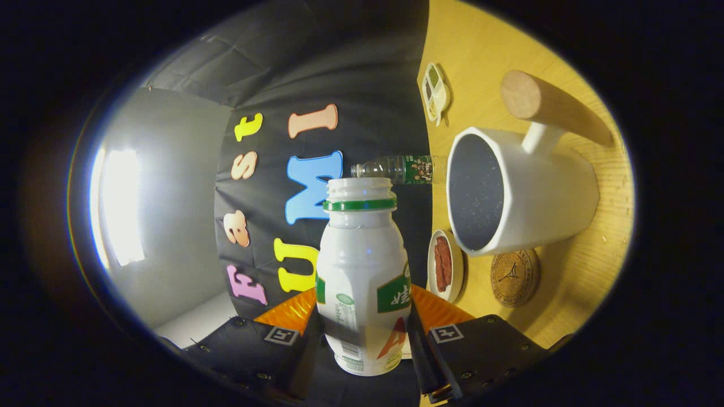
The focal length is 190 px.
The estimated distance from the surface at <304, 237> to the surface at <422, 323> is 76.3cm.
The camera is separated from the surface at <339, 241> by 8.9cm.
The surface at <250, 295> and the surface at <339, 241> are 115.2cm apart.
